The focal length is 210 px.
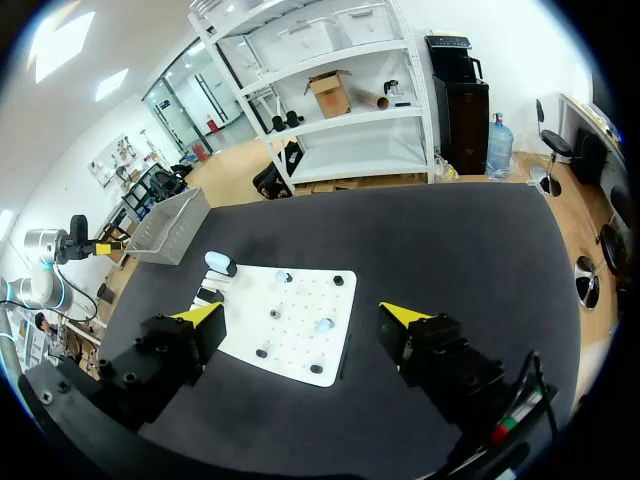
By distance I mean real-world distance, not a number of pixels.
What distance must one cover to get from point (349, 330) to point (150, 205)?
403.6 cm

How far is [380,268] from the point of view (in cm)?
27.9

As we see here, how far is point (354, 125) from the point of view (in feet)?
5.438

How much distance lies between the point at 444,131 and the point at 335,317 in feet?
5.140

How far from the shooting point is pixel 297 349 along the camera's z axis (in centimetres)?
24.1

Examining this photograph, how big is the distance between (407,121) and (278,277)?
174.9 cm

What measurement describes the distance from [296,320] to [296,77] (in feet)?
5.924

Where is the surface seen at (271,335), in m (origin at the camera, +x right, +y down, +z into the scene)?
(-0.050, 0.142, 0.266)

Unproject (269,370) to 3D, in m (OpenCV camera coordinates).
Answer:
(-0.050, 0.181, 0.233)

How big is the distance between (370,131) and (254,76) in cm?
111.7

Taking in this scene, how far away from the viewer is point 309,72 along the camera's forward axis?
1.332 m

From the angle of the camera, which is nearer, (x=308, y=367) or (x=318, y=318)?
(x=308, y=367)

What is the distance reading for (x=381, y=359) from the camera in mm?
200

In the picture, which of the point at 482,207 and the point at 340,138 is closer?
the point at 482,207

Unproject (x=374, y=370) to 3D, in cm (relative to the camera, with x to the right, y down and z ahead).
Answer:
(7.6, 15.6, 19.4)

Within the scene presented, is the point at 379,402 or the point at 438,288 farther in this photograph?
the point at 438,288

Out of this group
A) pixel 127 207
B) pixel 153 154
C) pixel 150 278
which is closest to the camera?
pixel 150 278

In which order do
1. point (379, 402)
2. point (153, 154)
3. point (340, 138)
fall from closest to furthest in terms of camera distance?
point (379, 402) → point (340, 138) → point (153, 154)

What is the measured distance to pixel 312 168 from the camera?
1741 millimetres

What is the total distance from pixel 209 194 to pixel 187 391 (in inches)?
107.82

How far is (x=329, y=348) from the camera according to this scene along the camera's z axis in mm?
229

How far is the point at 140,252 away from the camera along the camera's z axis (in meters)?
0.482

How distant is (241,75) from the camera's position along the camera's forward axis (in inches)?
54.11
